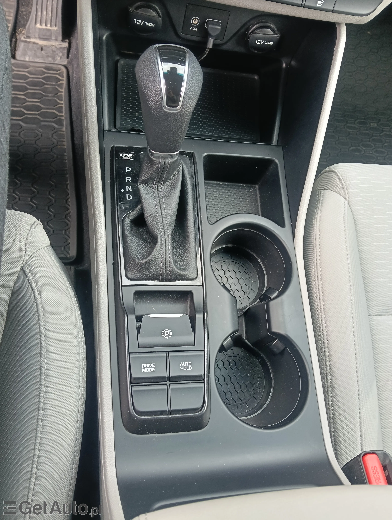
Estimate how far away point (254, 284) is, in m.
0.384
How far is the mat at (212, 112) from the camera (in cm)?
48.2
